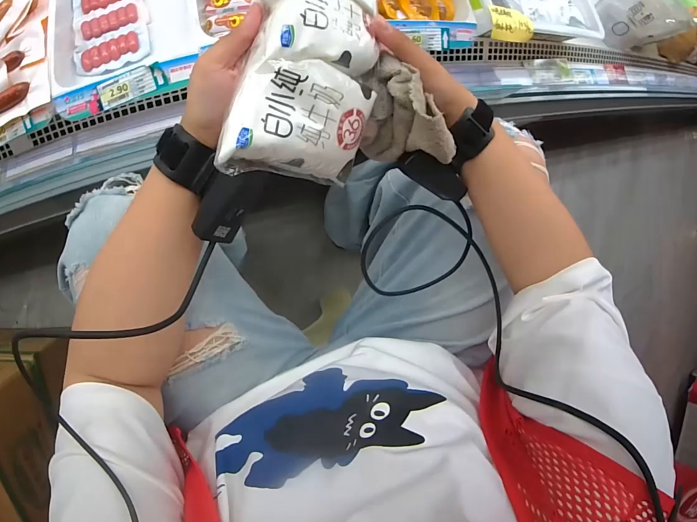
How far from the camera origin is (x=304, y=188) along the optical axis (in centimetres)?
99.2

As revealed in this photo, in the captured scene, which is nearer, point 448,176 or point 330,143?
point 330,143

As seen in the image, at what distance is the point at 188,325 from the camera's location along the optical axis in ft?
1.155

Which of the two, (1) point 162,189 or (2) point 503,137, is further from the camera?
(2) point 503,137

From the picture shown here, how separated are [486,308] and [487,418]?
0.586ft

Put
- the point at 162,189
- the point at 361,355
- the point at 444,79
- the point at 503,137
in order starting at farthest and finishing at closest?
the point at 361,355 > the point at 503,137 > the point at 444,79 > the point at 162,189

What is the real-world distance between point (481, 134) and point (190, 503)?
39.8 cm

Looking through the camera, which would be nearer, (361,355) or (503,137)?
(503,137)

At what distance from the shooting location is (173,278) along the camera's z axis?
264 millimetres

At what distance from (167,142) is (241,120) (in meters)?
0.081

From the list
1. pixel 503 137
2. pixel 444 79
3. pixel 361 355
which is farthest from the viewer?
pixel 361 355

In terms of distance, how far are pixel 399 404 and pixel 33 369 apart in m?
0.646

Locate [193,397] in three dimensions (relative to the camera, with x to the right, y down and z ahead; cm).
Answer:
(-16.7, 15.3, 37.8)

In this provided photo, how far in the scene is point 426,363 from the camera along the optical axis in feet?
1.262

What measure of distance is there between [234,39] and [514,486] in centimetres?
36.1

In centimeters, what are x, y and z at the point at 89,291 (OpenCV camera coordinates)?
(-21.5, 3.1, 26.7)

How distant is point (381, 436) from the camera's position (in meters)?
0.264

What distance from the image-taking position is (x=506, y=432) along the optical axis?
265mm

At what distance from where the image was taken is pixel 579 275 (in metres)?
0.324

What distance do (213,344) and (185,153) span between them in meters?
0.211

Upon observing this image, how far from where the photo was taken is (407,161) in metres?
0.329

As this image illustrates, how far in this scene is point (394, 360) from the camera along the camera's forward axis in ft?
1.262

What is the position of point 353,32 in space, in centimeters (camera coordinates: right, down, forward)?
(0.6, -16.1, 23.7)
